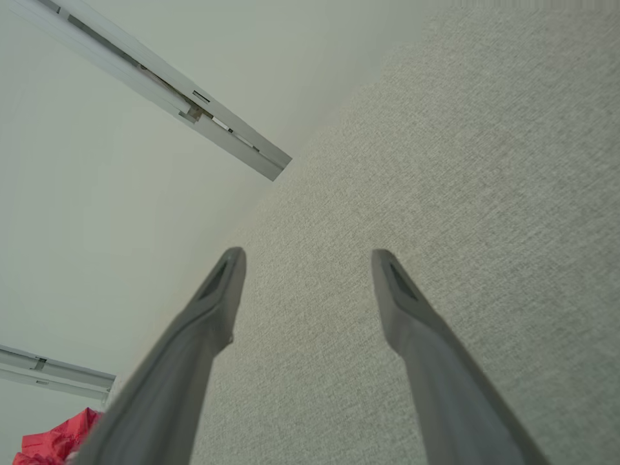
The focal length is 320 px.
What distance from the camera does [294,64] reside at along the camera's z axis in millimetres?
615

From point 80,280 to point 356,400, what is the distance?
92.9 centimetres

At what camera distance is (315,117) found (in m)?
0.685

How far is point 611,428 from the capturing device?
105 mm

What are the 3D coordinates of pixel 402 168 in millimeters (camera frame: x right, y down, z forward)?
(67, -46, 233)

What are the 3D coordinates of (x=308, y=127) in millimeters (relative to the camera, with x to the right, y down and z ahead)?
(-4, -228, 696)

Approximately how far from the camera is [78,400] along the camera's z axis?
3.316 feet

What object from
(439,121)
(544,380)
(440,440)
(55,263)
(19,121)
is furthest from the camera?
(55,263)

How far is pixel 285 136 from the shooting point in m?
0.703

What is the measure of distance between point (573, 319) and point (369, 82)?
0.308 metres

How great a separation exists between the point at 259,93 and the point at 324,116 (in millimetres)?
145

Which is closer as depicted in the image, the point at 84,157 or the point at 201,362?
the point at 201,362

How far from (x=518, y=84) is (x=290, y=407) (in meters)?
0.246

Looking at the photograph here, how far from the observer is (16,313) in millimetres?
855

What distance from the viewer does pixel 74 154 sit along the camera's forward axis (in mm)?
645

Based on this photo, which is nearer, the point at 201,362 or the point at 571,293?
the point at 201,362

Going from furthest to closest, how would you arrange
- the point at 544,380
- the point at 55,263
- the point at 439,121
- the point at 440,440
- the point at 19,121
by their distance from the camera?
the point at 55,263
the point at 19,121
the point at 439,121
the point at 544,380
the point at 440,440

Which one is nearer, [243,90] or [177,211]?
[243,90]

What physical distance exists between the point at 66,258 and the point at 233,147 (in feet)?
1.750

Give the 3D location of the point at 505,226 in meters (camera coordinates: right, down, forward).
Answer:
(0.097, -0.003, 0.162)

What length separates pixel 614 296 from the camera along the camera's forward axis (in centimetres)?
12.0

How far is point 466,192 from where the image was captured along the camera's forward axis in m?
0.186

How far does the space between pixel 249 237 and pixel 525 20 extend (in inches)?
12.58
